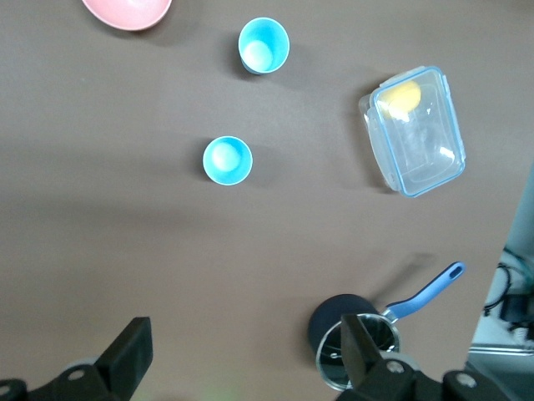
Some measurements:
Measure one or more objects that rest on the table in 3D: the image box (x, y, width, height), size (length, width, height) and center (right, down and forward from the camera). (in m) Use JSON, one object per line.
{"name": "blue cup", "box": [238, 18, 52, 56], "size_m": [0.075, 0.072, 0.056], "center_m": [-0.007, -0.250, 0.527]}
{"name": "blue cup", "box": [203, 136, 50, 49], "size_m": [0.080, 0.079, 0.051], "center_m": [-0.069, -0.070, 0.559]}

